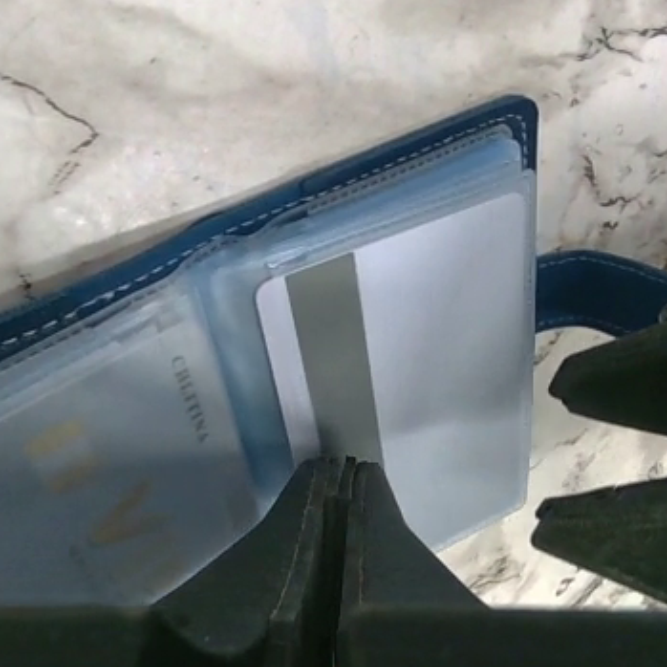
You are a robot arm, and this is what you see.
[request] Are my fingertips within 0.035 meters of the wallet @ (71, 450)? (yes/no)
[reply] No
